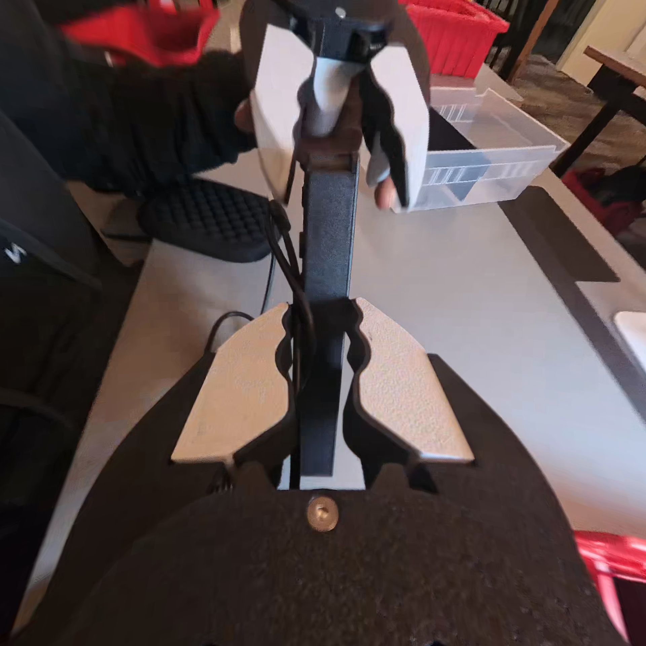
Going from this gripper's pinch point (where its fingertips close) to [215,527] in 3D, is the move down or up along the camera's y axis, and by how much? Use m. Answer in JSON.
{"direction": "down", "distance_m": 0.044}

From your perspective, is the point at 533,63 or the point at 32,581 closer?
the point at 32,581

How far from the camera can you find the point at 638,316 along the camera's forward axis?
38.4 centimetres

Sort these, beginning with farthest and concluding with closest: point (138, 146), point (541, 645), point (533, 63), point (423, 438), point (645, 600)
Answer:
1. point (533, 63)
2. point (138, 146)
3. point (645, 600)
4. point (423, 438)
5. point (541, 645)

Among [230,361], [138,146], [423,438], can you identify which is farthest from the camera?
[138,146]

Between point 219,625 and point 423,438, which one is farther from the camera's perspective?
point 423,438

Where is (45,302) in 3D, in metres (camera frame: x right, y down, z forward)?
(-0.229, -0.016, 0.223)

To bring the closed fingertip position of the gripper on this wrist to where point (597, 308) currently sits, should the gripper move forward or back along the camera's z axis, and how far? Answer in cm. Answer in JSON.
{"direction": "forward", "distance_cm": 24.3}

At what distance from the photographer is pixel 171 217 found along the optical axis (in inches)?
13.56

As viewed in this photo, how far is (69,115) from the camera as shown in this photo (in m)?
0.262

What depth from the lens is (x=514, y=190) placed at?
49.0cm

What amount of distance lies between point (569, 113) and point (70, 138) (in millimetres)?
4717

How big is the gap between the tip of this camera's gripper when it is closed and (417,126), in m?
0.112

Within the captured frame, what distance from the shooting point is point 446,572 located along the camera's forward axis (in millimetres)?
43

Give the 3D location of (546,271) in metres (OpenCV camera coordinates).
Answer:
(0.344, -0.080, 0.418)

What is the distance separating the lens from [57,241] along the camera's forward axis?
24.1 cm

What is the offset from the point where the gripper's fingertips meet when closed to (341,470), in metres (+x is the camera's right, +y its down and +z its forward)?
(0.016, 0.137, 0.092)

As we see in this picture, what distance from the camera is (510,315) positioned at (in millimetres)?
359

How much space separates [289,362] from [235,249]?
26.9 cm

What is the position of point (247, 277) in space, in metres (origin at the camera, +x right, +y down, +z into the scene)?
(-0.093, -0.057, 0.334)

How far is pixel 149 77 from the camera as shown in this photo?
0.269 metres

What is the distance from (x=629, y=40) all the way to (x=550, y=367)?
225.23 inches

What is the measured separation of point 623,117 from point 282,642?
545.7cm

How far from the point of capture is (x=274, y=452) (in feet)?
0.233

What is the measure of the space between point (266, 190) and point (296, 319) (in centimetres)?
37.6

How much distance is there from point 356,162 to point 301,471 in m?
0.142
